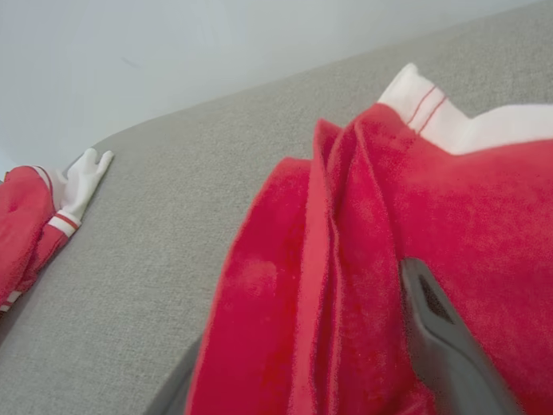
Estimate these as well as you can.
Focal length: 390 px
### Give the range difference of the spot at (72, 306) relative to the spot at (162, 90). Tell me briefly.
Around -14 in, I think.

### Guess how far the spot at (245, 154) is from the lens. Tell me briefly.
11 in, roughly.

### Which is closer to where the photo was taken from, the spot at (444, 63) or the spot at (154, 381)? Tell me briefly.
the spot at (154, 381)

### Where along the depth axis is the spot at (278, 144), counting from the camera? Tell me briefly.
It's 10 in away.

